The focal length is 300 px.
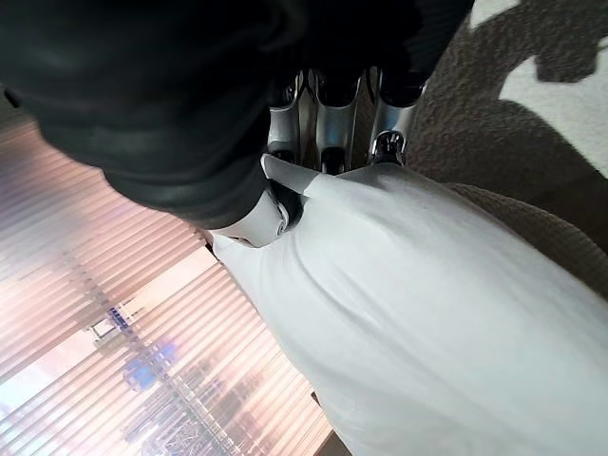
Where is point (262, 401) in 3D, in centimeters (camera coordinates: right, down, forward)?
(-9.7, 57.2, 108.3)

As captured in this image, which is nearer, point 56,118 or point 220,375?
point 56,118

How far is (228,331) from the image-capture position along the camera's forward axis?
110.9cm

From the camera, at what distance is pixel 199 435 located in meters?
0.98

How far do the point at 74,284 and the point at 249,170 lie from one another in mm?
1091

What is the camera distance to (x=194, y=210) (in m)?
0.08

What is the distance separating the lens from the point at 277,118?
5.10 inches

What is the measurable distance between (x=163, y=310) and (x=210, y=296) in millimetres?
163

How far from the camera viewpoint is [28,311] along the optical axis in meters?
0.87

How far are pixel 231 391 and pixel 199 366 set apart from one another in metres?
0.15

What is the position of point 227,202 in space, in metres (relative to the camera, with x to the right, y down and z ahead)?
(-0.017, -0.011, 0.081)

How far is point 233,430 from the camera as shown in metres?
1.02

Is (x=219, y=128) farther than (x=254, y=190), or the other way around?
(x=254, y=190)

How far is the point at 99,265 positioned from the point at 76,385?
0.36m

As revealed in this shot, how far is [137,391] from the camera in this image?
3.079 feet

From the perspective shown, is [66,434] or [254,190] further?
[66,434]

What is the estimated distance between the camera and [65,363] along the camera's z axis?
88.6 cm
